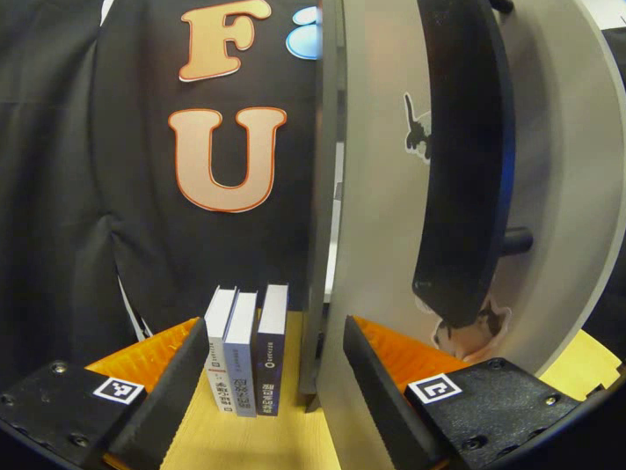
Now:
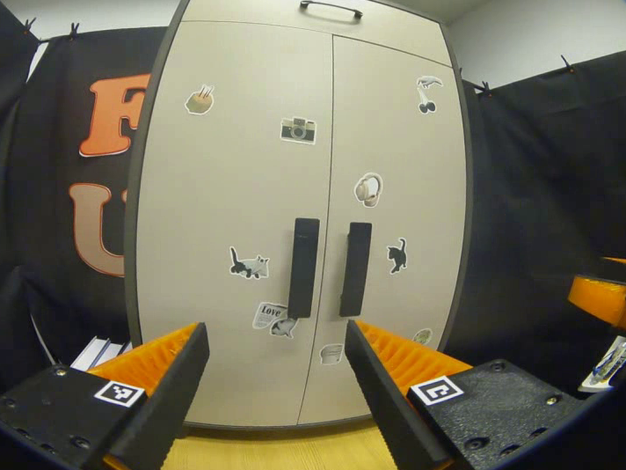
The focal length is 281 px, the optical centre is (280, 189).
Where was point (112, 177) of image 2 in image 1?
[221, 100]
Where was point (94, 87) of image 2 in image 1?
[186, 17]
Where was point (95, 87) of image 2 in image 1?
[187, 17]
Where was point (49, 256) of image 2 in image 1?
[144, 200]
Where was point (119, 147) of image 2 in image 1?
[227, 68]
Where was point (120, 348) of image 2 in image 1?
[254, 295]
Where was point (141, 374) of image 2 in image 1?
on the gripper
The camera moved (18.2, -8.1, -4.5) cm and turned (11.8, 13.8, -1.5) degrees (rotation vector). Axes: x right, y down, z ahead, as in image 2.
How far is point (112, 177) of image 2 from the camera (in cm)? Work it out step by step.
Same point in image 1: (221, 100)
Lens distortion: too large to triangulate
Estimated depth ≈ 71.6 cm
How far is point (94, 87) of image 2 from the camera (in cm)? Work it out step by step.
Same point in image 1: (186, 17)
Lens distortion: too large to triangulate
Estimated depth ≈ 73.9 cm
